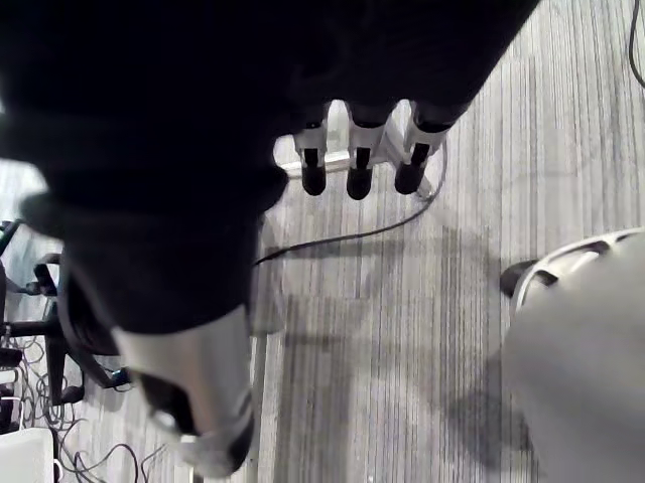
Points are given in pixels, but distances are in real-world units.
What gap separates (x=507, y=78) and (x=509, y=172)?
179 mm

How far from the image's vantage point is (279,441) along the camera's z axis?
0.64 m

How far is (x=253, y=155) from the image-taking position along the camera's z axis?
6.2 cm

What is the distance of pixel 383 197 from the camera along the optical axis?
0.62 metres

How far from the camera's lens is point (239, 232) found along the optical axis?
0.07 meters

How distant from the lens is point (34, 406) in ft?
3.55

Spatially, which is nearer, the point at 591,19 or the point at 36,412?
the point at 591,19

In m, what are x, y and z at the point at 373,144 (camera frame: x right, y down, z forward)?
(0.032, -0.059, 0.164)

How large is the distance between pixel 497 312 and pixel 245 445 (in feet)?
1.71

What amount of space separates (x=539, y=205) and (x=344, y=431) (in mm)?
536

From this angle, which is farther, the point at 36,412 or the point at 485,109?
the point at 36,412

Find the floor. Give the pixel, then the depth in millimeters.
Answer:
[403,332], 570 millimeters

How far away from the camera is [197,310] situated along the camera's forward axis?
7.0cm

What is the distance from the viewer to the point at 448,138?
0.58 meters

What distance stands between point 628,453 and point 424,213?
471 mm

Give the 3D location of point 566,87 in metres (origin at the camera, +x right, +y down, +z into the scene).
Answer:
(0.428, -0.282, 0.510)

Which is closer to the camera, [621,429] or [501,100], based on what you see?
[621,429]

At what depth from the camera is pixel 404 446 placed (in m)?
0.54
